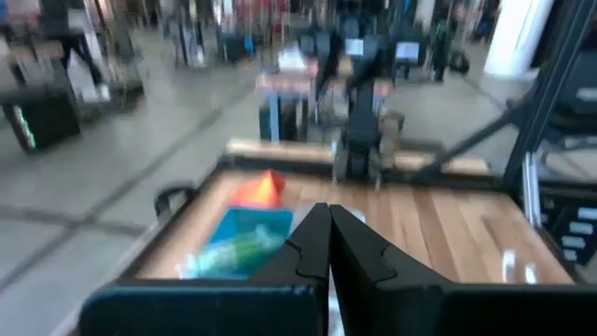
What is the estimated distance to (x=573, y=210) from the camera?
2.276ft

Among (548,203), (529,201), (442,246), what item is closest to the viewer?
(442,246)

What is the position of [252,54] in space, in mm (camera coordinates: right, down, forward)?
(-894, -2158, 5614)

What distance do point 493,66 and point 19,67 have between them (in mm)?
6090

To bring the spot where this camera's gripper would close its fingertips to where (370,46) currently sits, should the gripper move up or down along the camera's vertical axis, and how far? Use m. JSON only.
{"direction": "up", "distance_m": 0.191}

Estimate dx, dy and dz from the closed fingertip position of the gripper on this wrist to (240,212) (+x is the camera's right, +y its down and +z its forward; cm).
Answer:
(-12.5, 6.1, 46.8)

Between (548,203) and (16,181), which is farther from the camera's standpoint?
(16,181)

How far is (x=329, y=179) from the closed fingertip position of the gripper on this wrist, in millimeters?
678

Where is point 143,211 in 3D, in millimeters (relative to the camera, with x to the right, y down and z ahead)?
(-1081, 282, 2067)

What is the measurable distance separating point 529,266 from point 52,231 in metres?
2.396

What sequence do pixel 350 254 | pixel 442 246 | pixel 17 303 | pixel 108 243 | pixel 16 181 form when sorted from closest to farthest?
pixel 350 254, pixel 442 246, pixel 17 303, pixel 108 243, pixel 16 181

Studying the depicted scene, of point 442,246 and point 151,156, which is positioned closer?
point 442,246

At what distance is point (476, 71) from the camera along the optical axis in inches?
207.49

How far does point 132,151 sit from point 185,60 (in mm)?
3470

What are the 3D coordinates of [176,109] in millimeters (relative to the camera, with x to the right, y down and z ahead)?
(-1626, -800, 3962)

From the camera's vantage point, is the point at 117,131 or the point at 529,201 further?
the point at 117,131

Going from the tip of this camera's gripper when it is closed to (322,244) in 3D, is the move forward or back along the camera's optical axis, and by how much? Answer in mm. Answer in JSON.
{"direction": "back", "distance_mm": 35}

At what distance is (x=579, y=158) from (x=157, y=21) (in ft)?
20.925

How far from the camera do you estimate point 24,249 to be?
174.0 centimetres

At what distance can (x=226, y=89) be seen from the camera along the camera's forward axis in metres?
4.903

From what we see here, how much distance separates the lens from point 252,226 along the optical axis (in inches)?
22.90

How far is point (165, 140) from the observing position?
311.8cm

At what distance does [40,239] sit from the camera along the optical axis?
1813mm

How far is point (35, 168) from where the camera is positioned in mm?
2591

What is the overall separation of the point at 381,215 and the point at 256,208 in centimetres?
27.4

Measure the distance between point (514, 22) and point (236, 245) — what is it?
5473 mm

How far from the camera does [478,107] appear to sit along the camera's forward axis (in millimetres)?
3794
